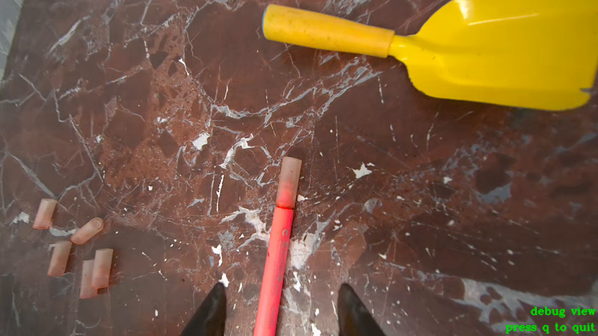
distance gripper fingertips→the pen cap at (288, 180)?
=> around 9.9 cm
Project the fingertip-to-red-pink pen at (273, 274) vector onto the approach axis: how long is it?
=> around 6.0 cm
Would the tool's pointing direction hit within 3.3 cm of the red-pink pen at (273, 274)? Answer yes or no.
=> no
